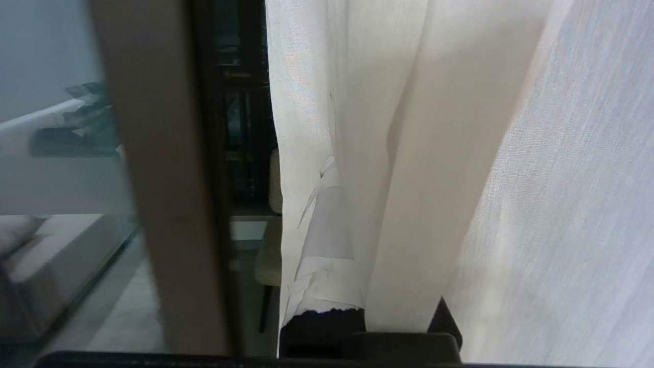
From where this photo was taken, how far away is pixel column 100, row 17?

27.0 cm

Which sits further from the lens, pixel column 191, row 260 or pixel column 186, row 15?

pixel column 191, row 260

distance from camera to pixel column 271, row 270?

155.9 cm

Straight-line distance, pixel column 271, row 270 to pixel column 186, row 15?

140.4 cm

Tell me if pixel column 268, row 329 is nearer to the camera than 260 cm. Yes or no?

yes

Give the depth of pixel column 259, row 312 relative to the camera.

170.5 cm

